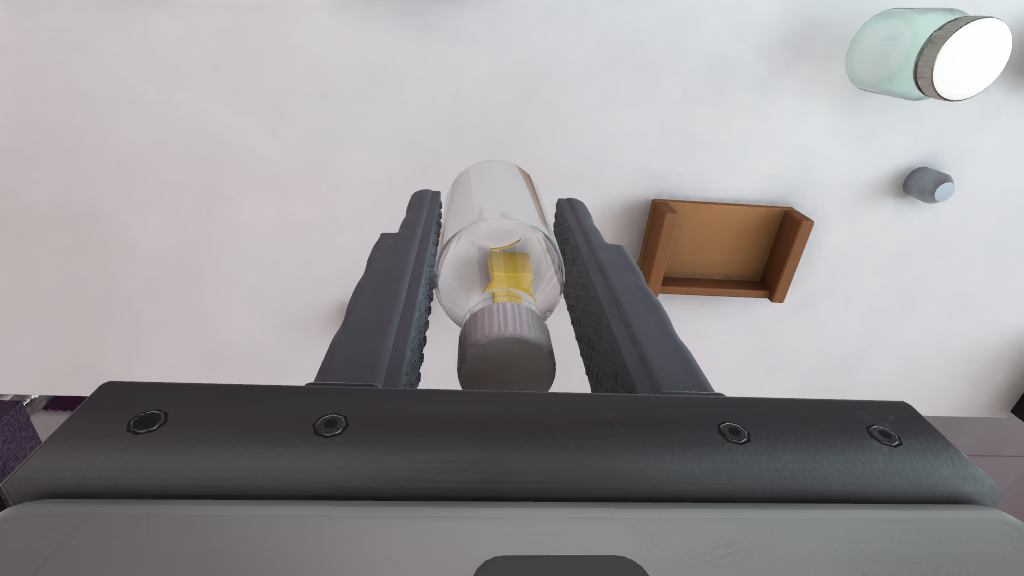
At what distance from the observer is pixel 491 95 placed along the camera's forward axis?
37.9 cm

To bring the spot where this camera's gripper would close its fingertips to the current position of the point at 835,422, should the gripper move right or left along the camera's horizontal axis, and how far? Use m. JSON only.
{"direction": "right", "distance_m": 0.056}

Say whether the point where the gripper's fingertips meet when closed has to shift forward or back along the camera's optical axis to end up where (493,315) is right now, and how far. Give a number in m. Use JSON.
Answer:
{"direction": "back", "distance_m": 0.072}

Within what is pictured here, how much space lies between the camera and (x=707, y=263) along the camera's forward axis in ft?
1.471

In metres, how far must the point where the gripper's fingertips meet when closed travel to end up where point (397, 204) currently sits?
0.230

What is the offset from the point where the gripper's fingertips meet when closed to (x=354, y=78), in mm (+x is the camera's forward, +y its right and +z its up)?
(161, -108, 124)

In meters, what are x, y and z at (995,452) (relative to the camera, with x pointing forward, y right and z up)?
(1.745, 1.655, -0.563)

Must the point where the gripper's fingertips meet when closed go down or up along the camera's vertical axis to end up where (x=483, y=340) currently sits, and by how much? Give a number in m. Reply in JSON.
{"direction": "down", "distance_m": 0.040}

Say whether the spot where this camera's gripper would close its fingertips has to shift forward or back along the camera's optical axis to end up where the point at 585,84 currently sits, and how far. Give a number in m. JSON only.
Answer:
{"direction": "forward", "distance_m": 0.172}

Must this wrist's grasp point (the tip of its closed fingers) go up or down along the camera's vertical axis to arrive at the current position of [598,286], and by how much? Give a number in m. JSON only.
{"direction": "down", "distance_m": 0.026}

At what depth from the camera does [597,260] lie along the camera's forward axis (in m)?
0.151

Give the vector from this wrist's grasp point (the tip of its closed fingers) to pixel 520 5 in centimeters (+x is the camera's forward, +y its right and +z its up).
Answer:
(14.5, 1.2, 16.8)

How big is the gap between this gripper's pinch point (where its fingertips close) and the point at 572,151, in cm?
21.8

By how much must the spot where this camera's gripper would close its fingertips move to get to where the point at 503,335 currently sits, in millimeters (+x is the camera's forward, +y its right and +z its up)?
(-80, 4, -38)

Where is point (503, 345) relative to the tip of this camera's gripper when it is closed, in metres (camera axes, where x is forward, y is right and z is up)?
(-0.079, 0.004, -0.041)

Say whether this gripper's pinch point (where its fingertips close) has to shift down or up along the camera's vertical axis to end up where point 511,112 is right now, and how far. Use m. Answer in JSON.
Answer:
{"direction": "up", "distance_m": 0.106}

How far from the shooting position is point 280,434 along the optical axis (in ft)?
0.226

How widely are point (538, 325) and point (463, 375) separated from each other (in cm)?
2.4

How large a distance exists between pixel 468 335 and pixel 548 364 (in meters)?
0.022

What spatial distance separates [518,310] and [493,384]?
2.1cm
